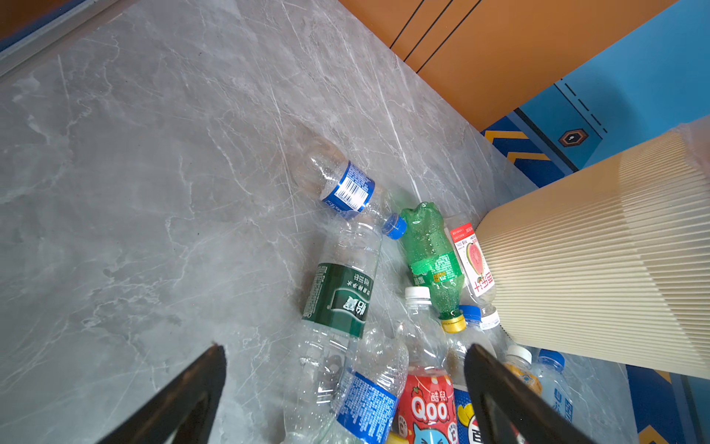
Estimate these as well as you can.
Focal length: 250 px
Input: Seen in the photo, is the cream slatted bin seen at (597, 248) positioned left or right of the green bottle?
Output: right
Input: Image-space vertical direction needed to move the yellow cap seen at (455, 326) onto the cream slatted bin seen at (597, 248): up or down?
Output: up
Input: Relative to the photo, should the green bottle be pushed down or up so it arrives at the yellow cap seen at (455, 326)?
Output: down
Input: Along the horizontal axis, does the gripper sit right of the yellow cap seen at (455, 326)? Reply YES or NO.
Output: NO
